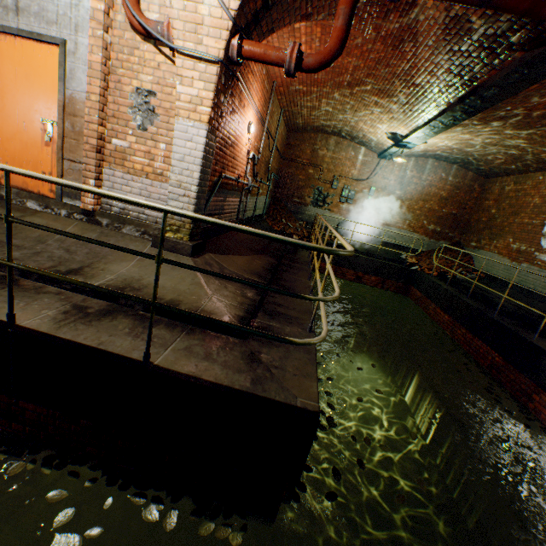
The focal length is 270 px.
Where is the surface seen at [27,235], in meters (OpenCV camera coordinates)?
(-3.52, -0.54, 3.92)

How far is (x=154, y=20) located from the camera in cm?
364

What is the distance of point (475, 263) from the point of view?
11.5 meters

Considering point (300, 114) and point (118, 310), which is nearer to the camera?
point (118, 310)

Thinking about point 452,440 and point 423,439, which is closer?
point 452,440

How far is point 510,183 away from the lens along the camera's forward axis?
10703 millimetres

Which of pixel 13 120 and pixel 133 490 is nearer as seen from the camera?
pixel 133 490

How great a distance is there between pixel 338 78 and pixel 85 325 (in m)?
7.88

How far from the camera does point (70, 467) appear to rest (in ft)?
8.93

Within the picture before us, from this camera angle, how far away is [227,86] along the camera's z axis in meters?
3.85

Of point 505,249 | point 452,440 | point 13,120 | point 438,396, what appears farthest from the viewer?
point 505,249

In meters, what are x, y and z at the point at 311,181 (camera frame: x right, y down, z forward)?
(1.89, -4.47, 13.32)

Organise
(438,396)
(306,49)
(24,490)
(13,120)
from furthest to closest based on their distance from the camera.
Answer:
(438,396)
(306,49)
(13,120)
(24,490)

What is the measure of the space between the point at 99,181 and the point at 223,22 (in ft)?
9.10

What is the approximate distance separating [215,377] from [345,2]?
4.35 m

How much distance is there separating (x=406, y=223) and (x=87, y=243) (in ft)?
43.4

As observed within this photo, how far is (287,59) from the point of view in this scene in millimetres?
3340

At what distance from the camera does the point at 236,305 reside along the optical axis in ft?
11.6

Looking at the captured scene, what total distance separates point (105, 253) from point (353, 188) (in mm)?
11829

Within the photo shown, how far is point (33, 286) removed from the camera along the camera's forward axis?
3055 mm

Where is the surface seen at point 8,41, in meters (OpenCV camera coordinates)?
(-3.76, -3.29, 3.88)

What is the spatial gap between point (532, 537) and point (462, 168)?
12.8 m

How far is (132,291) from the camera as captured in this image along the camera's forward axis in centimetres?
324
